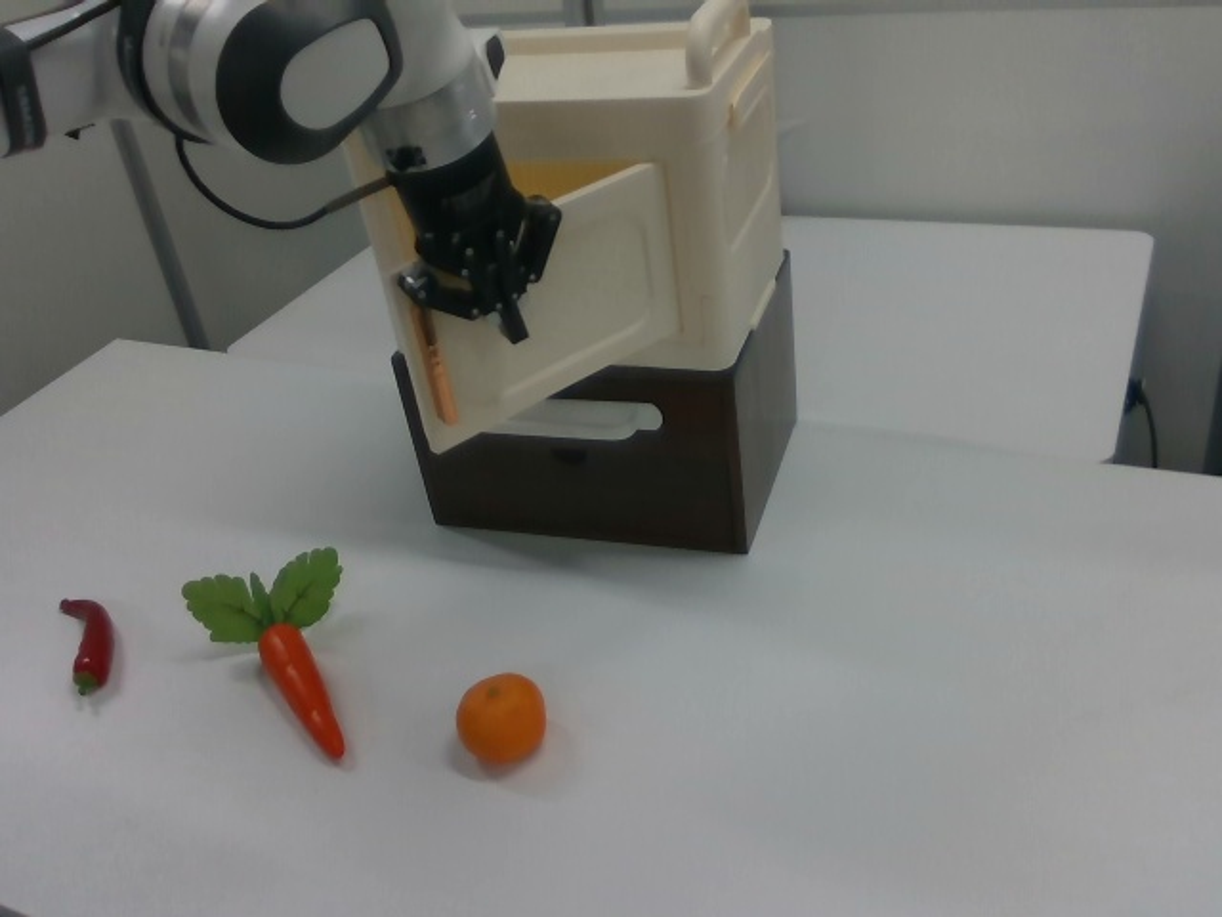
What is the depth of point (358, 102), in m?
0.640
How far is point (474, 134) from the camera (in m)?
0.728
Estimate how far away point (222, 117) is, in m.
0.615
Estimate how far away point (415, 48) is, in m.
0.676
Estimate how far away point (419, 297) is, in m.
0.808
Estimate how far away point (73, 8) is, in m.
0.657
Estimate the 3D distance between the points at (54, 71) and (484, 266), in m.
0.293
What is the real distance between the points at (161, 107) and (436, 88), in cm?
15.7
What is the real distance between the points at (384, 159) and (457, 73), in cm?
7.2
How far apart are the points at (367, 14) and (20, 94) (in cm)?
19.1
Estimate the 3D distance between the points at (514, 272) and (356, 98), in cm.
21.9
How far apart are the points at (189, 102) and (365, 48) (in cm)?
9.9
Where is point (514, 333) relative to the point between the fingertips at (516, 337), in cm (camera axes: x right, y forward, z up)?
0.0, -1.7, 0.1
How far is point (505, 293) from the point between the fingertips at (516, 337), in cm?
4.8
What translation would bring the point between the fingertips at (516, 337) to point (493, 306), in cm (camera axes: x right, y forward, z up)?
-1.3, -4.3, 1.8
